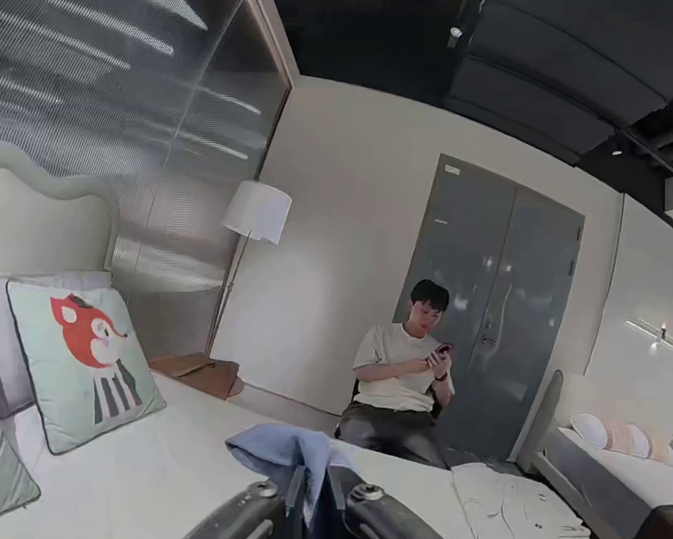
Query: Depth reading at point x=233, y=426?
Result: The depth is 3.0 feet.
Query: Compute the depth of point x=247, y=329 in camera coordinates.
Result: Somewhere near 8.7 feet.
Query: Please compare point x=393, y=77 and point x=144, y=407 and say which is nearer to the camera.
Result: point x=144, y=407
